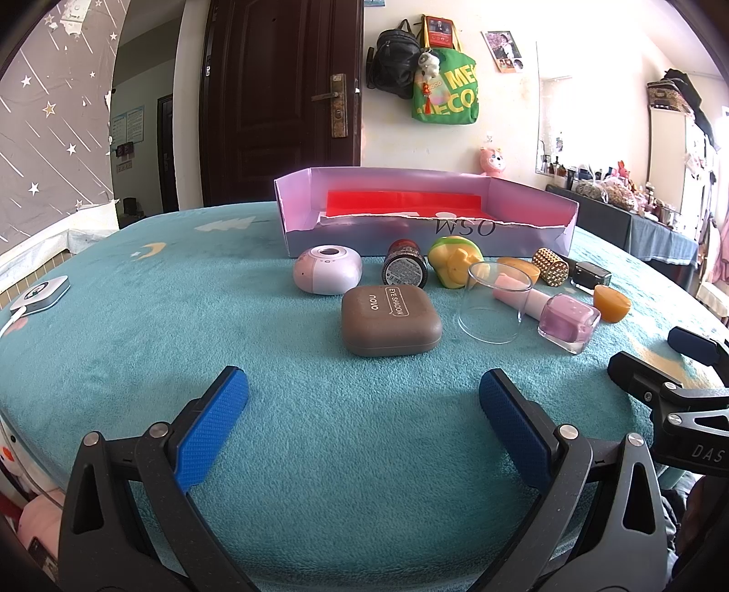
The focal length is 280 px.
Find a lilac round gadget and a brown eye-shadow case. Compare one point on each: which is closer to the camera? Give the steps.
Lilac round gadget: at (327, 269), depth ≈ 17.1 cm
Brown eye-shadow case: at (390, 321), depth ≈ 12.4 cm
Comparison: 12.4 < 17.1
Closer to the camera: brown eye-shadow case
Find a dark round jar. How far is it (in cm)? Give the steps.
Pixel: (404, 269)
Edge pixels: (384, 260), (426, 264)
Size in the image = √((426 − 384)² + (264 − 260)²) = 42 px
True size ≈ 2.7 cm
Depth = focal length × true size ÷ size in the image = 280 × 2.7 ÷ 42 = 18.0 cm
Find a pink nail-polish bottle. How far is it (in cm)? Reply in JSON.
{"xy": [570, 321], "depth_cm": 12.3}
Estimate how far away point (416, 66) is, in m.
0.882
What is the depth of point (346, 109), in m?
0.864
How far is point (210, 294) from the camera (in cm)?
17.9
